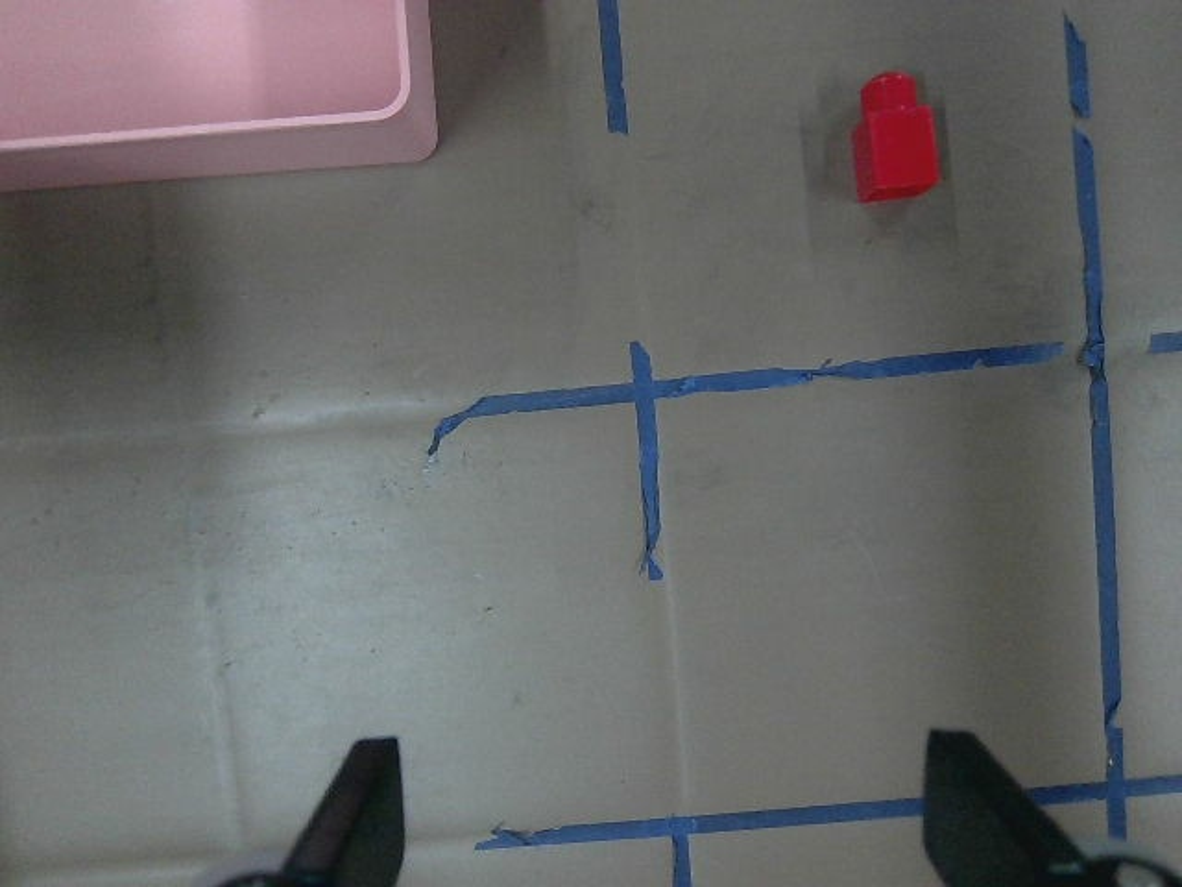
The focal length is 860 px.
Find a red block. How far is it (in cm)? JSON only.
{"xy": [896, 137], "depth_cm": 41.4}
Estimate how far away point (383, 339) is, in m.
0.46
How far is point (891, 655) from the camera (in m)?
0.47
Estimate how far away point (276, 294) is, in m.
0.46
